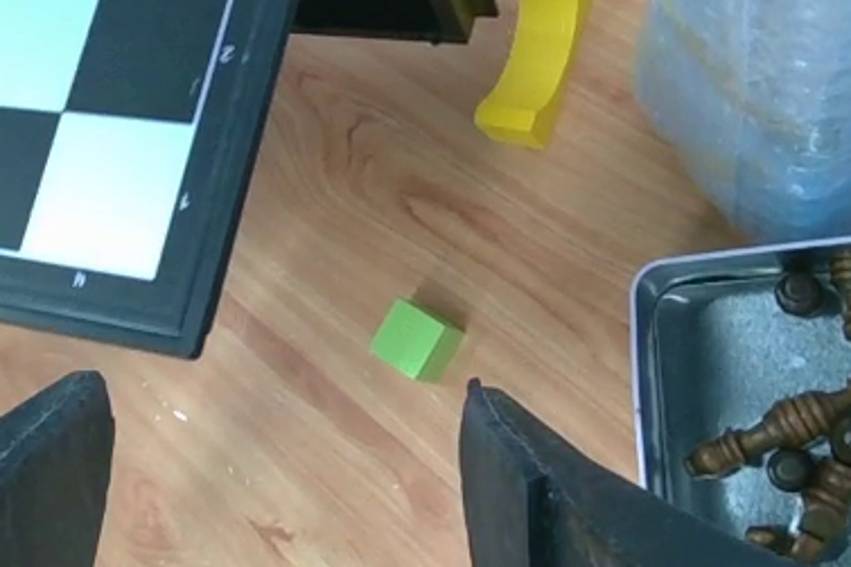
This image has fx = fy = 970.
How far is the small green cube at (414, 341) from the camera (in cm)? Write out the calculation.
Real span ≈ 3.1 cm
Edges: (381, 323), (448, 360)
Apparent span = √((448 - 381)² + (360 - 323)²) = 77 px
Depth = focal length · real span / apparent span = 970 · 3.1 / 77 = 39.1 cm
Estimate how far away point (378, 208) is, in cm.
43.2
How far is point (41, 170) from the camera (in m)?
0.219
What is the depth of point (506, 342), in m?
0.394
